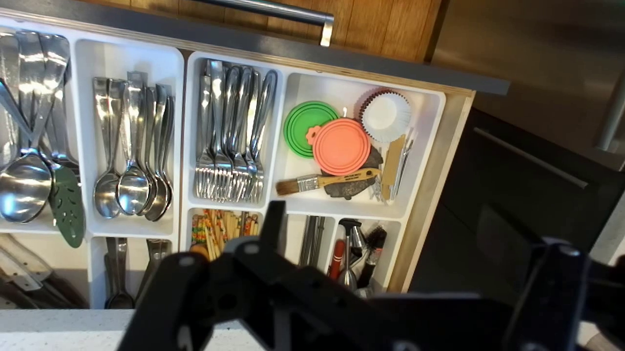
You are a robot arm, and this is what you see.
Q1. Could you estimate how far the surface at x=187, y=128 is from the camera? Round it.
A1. ~48cm

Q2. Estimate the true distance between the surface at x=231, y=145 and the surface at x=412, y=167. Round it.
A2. ~29cm

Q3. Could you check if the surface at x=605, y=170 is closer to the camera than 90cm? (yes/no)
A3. yes

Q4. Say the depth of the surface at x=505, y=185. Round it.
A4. ~81cm

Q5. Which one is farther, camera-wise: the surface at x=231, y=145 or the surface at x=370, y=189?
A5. the surface at x=370, y=189

